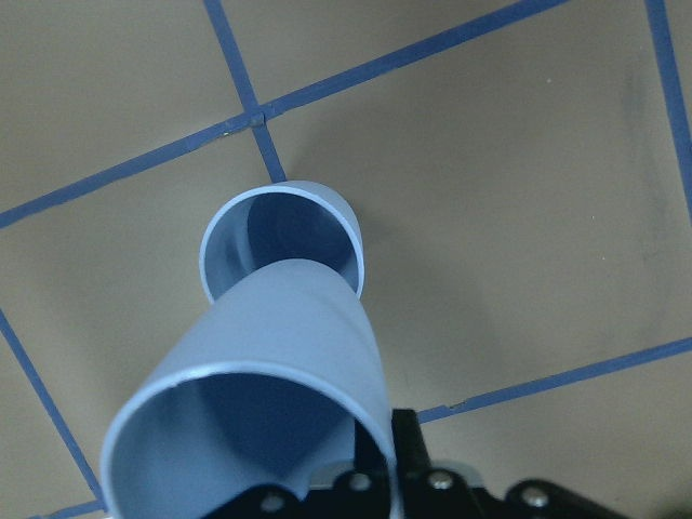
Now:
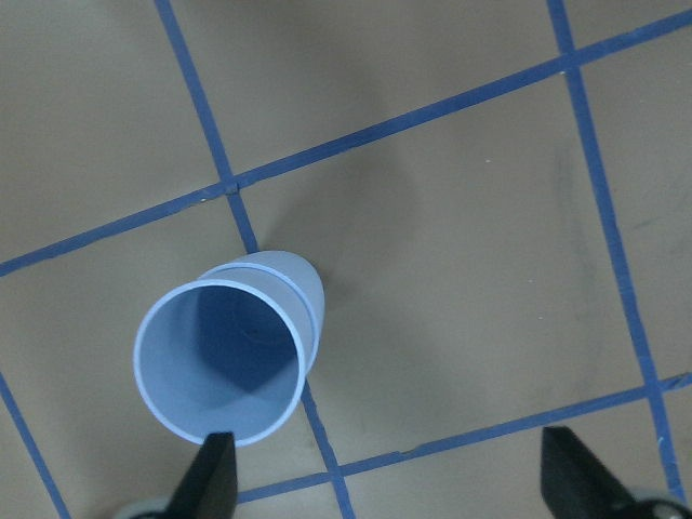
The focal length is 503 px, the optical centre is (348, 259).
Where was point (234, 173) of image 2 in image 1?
[259, 102]
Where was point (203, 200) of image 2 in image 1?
[226, 134]
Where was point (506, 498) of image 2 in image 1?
[560, 454]
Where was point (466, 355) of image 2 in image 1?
[520, 301]
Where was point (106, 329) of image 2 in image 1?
[123, 282]
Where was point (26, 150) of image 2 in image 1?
[24, 83]
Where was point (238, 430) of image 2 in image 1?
moved
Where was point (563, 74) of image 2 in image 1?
out of view
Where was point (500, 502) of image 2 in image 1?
[553, 457]
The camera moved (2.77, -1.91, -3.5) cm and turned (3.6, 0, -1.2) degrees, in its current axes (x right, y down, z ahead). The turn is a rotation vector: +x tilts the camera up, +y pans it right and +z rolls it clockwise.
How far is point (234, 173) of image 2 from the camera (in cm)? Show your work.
In image 1: (259, 102)
Lens distortion: small
Corrected for the turn = (259, 102) rotated by (-3.6, 0, 1.2) degrees = (263, 134)
Shift in y = 134 - 173 = -39 px
Pixels from centre = 134 - 259 = -125 px
Depth = (focal length * move down - pixels from centre * move ahead) / shift = (503 * (-1.91) - (-125) * (-3.5)) / (-39) = (-960.73 - 437.5) / (-39) = -1398.23 / (-39) = 35.9 cm
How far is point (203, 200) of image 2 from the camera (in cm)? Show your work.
In image 1: (226, 134)
Lens distortion: small
Corrected for the turn = (226, 134) rotated by (-3.6, 0, 1.2) degrees = (230, 165)
Shift in y = 165 - 200 = -35 px
Pixels from centre = 165 - 259 = -94 px
Depth = (focal length * move down - pixels from centre * move ahead) / shift = (503 * (-1.91) - (-94) * (-3.5)) / (-35) = (-960.73 - 329) / (-35) = -1289.73 / (-35) = 36.8 cm
